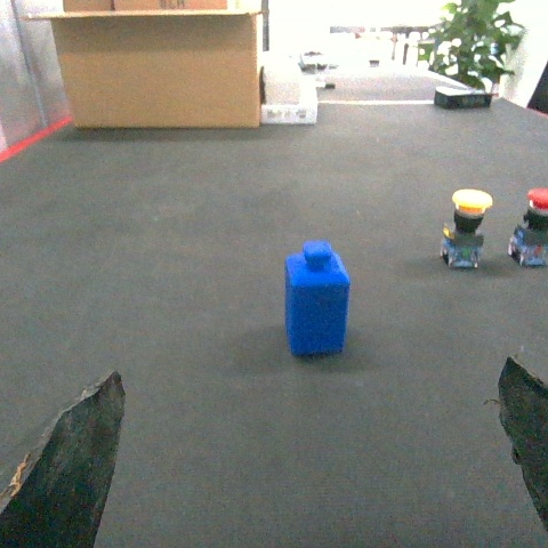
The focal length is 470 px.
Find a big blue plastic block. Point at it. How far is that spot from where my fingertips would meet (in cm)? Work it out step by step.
Where the fingertips would meet: at (309, 390), depth ~ 10.0 cm
Big blue plastic block: at (317, 279), depth ~ 35.6 cm
Forward = object depth - fingertip depth = 35.6 - 10.0 = 25.6 cm
Right of the fingertips ~ 2.9 cm
Down from the fingertips ~ -2.8 cm
Straight-line distance = sqrt(forward**2 + right**2 + down**2) = sqrt(25.6**2 + 2.9**2 + (-2.8)**2) = 25.9 cm
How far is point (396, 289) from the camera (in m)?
0.474
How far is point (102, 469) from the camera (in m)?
0.084
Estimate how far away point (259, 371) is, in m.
0.375
